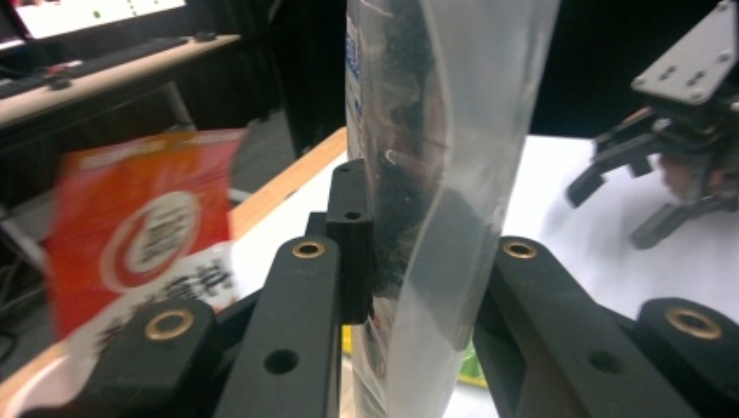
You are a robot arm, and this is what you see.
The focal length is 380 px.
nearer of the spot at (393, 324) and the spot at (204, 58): the spot at (393, 324)
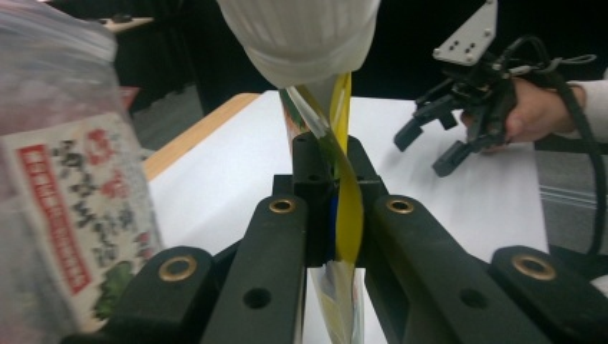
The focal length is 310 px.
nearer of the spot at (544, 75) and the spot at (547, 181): the spot at (544, 75)
